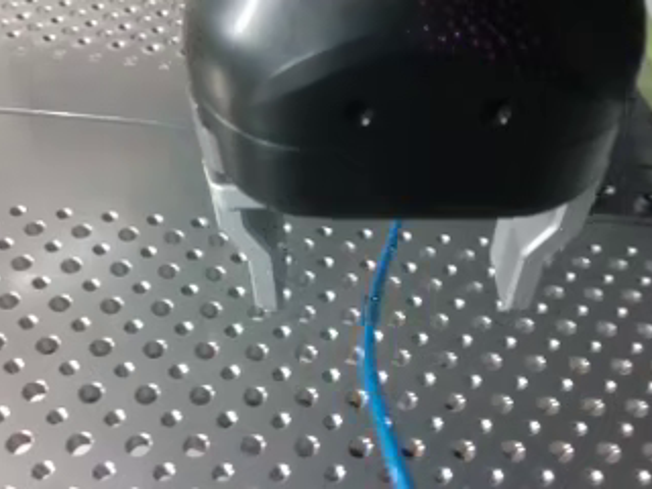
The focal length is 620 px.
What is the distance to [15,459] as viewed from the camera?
0.704ft

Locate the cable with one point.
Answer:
[369,375]

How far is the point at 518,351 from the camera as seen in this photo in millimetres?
268

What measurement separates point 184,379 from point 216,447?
0.031 meters

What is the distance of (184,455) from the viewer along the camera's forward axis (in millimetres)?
222

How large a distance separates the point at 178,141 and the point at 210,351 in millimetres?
130

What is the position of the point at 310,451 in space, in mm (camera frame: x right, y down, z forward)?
(-6, 77, 230)

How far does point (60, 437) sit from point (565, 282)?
230 millimetres

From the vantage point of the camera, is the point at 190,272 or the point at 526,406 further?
the point at 190,272

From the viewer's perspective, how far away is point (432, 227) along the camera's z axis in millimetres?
312

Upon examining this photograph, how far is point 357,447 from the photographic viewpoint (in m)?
0.233

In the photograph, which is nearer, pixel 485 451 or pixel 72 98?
pixel 485 451

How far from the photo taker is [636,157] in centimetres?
37.2

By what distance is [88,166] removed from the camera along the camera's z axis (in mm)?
312

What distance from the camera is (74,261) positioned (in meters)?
0.274

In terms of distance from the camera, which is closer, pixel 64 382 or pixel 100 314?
pixel 64 382

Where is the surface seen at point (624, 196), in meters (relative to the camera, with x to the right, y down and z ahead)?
(0.165, -0.027, 0.340)

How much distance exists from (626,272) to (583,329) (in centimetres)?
4.9
